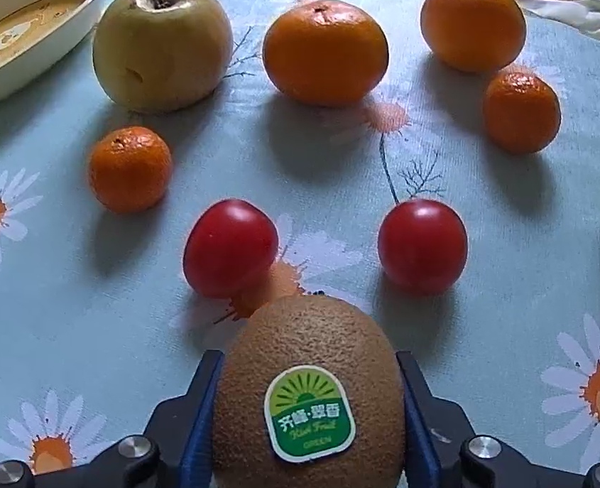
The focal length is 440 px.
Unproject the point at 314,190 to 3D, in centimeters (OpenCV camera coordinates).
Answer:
(0.6, -2.2, 17.8)

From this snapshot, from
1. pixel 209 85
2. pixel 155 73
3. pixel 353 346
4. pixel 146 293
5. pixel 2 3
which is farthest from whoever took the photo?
pixel 2 3

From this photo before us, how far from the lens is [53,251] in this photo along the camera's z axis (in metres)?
0.170

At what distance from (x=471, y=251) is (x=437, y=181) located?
3.6 centimetres

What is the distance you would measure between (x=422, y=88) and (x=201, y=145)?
0.380 ft

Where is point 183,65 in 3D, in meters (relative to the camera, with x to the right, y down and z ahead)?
(-0.053, -0.081, 0.181)

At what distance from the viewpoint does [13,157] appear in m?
0.206

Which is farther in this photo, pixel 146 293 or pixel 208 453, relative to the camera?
pixel 146 293

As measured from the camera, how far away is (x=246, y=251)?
0.140 meters

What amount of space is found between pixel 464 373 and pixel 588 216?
0.097 meters

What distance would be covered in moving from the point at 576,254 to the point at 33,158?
270mm

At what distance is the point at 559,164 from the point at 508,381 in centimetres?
11.2

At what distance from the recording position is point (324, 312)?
0.105m

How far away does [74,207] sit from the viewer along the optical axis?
0.183 m

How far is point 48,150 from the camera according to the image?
8.10 inches

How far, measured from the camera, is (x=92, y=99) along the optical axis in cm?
22.6

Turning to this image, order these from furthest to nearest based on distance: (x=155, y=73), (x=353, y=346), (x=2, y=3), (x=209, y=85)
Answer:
(x=2, y=3) → (x=209, y=85) → (x=155, y=73) → (x=353, y=346)

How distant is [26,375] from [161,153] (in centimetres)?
10.4

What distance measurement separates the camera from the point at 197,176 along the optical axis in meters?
0.186

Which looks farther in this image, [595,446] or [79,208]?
[79,208]

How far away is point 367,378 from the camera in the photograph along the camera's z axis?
9.1 centimetres

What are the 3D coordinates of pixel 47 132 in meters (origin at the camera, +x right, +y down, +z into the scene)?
(-0.144, -0.064, 0.214)
